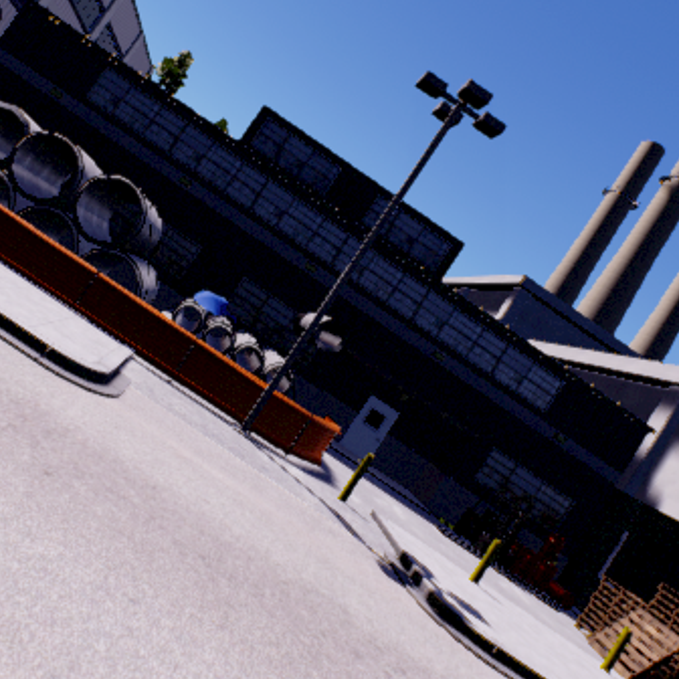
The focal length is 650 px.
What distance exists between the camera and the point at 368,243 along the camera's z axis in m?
16.2

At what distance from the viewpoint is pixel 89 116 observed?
2313 centimetres

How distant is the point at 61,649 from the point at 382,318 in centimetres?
2203

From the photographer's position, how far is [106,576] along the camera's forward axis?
5.88 metres

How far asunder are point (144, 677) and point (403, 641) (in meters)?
5.94

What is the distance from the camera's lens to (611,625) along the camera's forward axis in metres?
23.4

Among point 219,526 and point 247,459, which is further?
point 247,459

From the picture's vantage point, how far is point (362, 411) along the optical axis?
93.1 ft

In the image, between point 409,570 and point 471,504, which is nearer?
point 409,570

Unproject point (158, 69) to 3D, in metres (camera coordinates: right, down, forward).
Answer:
(-14.44, -21.59, 48.01)

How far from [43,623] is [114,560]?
155 cm

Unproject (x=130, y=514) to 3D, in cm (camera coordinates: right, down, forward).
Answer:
(-244, 198, 747)

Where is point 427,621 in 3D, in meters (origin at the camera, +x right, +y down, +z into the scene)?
(1.40, 4.78, 12.17)

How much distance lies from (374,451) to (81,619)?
23919 millimetres

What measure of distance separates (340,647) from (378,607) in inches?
109

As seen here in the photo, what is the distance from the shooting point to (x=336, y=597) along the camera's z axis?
9.92 m

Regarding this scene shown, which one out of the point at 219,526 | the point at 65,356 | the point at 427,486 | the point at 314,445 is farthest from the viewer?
the point at 427,486

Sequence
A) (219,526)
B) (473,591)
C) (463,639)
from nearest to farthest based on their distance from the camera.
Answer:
(219,526)
(463,639)
(473,591)

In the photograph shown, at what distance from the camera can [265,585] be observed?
8.43 metres

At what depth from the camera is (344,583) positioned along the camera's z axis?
10.9 metres

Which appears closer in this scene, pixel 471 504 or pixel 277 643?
pixel 277 643

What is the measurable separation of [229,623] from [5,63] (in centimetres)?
2362

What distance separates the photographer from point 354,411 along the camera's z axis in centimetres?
2828
